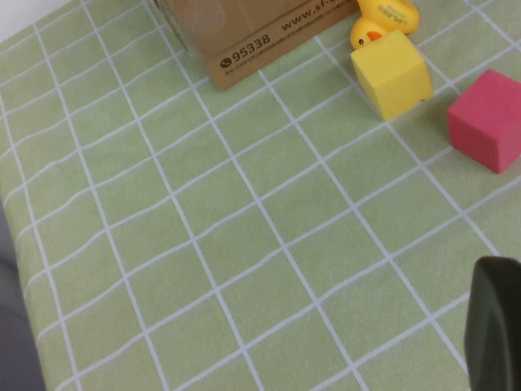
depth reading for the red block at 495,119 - 374 mm.
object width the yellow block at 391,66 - 43 mm.
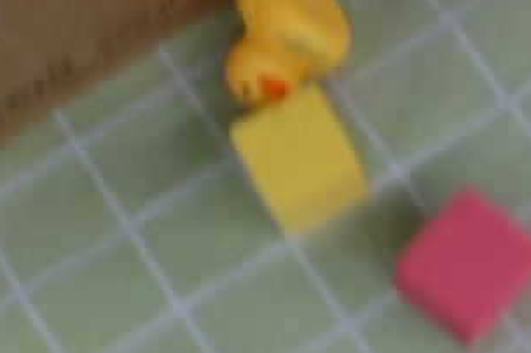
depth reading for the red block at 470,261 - 361 mm.
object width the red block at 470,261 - 41 mm.
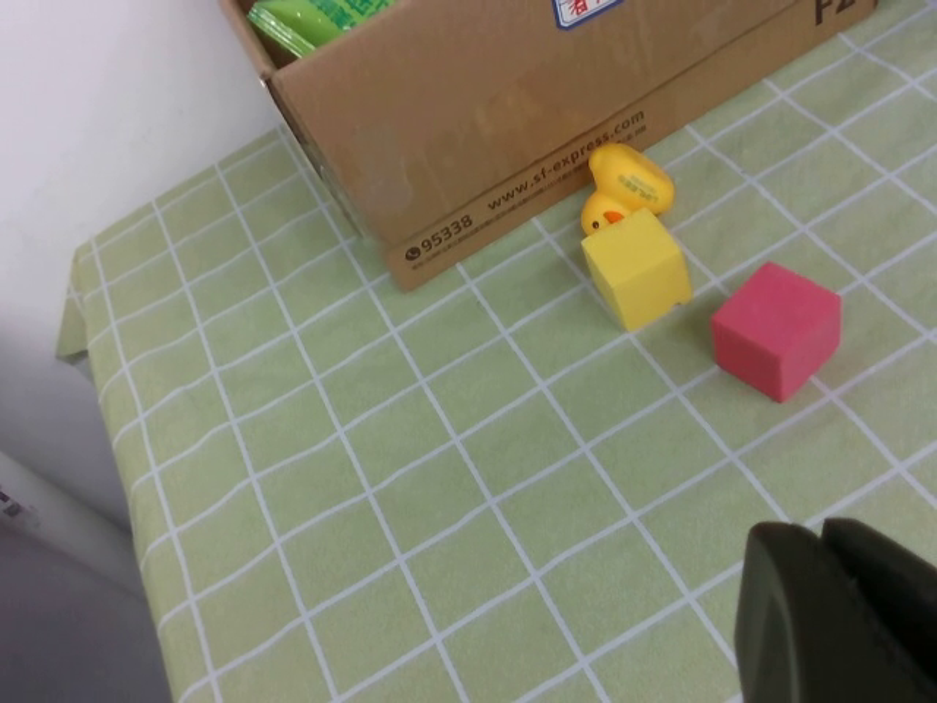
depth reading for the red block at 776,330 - 372 mm.
